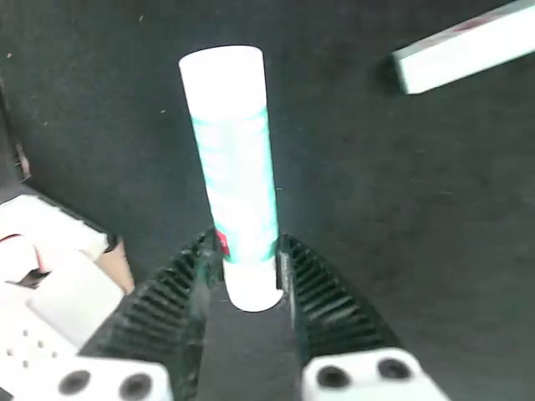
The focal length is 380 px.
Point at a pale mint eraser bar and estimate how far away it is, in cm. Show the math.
Location: (468, 45)
Edge pixels: (459, 23), (478, 72)
Span in the image = √((478 - 459)² + (72 - 23)²) = 53 px
True span ≈ 2.2 cm
Distance = focal length × true span / span in the image = 380 × 2.2 / 53 = 15.8 cm
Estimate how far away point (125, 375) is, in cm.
7.5
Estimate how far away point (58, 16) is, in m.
0.176
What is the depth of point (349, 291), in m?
0.105
